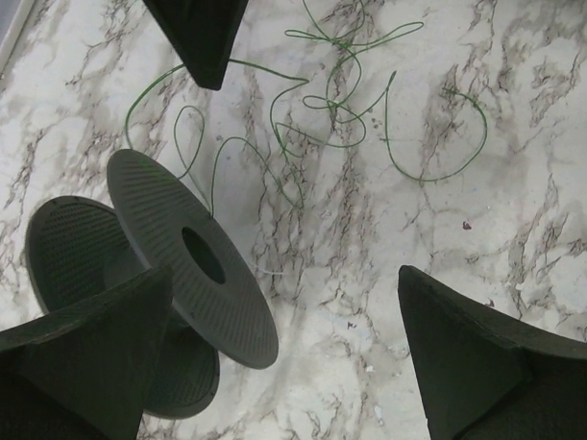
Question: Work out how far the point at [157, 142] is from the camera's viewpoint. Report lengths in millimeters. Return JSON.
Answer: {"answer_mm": 432}

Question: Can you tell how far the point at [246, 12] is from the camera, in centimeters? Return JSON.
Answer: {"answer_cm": 43.6}

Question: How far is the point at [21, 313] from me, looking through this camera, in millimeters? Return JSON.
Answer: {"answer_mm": 431}

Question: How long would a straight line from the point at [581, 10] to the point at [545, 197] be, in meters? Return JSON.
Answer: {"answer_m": 0.200}

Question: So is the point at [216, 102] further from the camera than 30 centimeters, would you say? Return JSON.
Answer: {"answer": true}

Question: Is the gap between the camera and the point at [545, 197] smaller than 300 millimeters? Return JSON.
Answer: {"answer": false}

